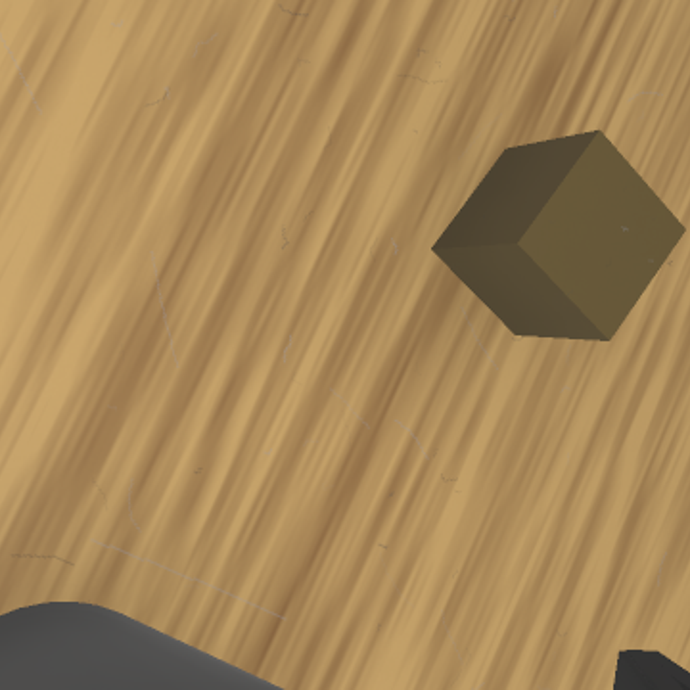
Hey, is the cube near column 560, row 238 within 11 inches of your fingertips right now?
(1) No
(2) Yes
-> (2) Yes
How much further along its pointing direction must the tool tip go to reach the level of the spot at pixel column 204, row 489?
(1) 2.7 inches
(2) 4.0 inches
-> (2) 4.0 inches
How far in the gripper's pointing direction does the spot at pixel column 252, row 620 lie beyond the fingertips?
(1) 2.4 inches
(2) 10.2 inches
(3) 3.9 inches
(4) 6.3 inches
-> (3) 3.9 inches
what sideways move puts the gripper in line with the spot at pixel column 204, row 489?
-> Left by 0.2 inches.
